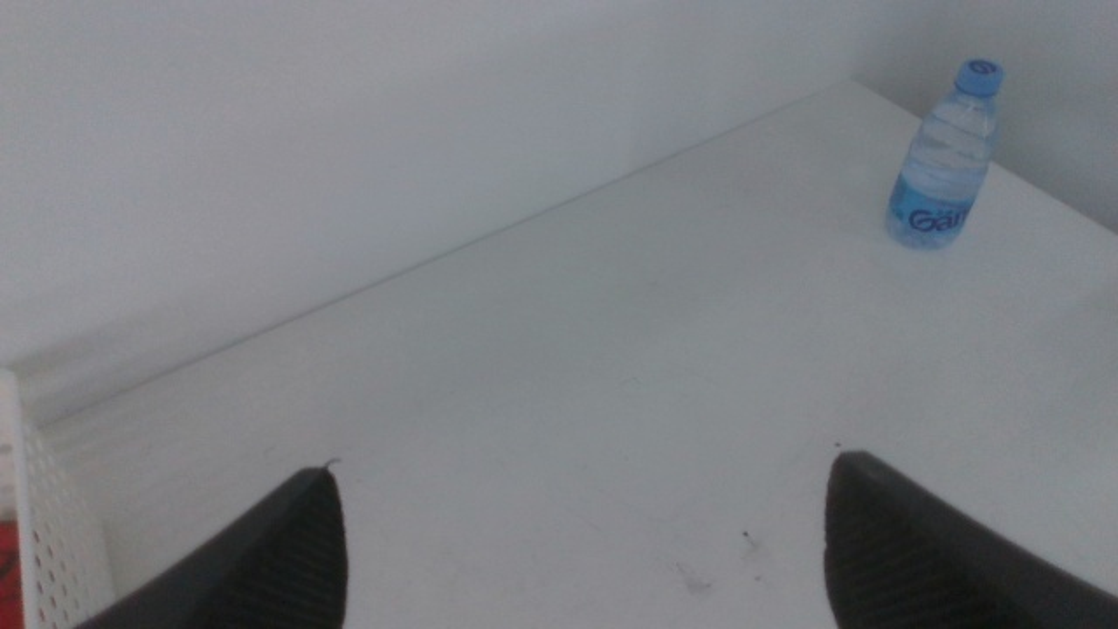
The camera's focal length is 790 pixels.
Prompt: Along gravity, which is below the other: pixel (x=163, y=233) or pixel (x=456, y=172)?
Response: pixel (x=456, y=172)

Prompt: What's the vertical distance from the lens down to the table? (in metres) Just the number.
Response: 0.49

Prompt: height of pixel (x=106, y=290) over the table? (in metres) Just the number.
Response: 0.10

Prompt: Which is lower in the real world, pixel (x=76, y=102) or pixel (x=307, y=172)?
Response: pixel (x=307, y=172)

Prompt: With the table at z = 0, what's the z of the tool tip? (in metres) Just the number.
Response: 0.38

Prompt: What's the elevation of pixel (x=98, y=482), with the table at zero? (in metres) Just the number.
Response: 0.00

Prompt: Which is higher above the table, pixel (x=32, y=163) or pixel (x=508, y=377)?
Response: pixel (x=32, y=163)

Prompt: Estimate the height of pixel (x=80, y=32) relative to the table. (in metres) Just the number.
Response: 0.27

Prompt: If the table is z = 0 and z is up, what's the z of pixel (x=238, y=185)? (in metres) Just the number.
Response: 0.14

